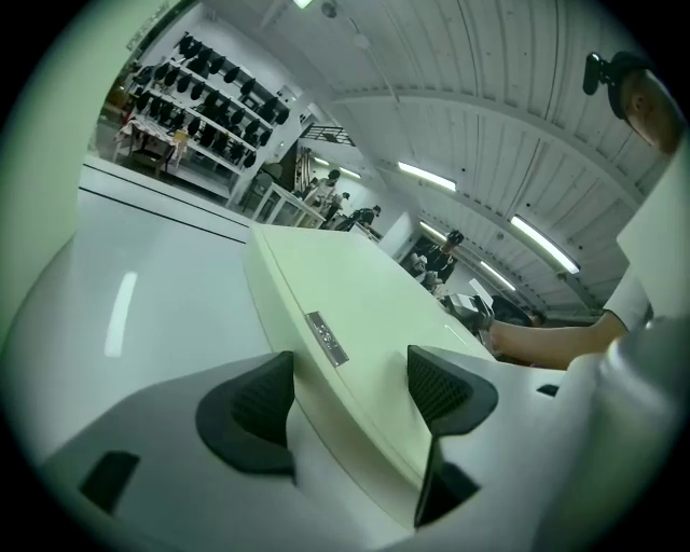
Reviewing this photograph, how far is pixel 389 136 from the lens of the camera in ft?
8.968

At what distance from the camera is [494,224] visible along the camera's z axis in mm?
2424

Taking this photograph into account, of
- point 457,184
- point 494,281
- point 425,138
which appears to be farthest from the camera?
point 494,281

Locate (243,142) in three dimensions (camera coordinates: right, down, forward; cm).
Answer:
(-153.8, -189.3, 176.0)

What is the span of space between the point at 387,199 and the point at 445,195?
2.037m

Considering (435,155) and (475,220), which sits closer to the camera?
(435,155)

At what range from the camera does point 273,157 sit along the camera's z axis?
158.39 inches

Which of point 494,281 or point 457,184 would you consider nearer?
point 457,184

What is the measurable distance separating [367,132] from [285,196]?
2878mm

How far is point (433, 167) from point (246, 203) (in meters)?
3.696

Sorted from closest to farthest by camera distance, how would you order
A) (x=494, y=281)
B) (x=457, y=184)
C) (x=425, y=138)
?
(x=425, y=138) → (x=457, y=184) → (x=494, y=281)

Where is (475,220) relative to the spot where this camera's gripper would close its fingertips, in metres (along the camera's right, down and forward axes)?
(2.976, -1.260, 3.041)

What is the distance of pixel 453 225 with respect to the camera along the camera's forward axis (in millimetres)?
4346

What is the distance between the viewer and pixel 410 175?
3520 millimetres

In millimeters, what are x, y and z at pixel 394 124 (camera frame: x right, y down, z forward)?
(832, -2692, 2308)

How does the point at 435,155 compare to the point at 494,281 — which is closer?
the point at 435,155

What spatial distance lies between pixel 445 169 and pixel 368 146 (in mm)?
2080

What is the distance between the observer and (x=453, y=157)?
6.872 ft

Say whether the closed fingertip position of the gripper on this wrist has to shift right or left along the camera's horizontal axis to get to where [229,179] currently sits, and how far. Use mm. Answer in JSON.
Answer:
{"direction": "left", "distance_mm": 2395}

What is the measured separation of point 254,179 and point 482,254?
6.099 m

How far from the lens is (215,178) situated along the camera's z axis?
226.7 cm

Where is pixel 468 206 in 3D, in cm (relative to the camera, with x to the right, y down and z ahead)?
(241.0, -131.8, 271.2)

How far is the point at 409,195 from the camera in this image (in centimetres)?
451.9

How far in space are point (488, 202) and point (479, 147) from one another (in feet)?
3.928

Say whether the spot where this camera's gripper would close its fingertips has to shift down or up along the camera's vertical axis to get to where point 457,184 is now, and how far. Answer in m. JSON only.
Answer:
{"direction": "up", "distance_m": 1.768}

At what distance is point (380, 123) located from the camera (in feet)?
8.239

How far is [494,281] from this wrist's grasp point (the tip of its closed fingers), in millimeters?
6457
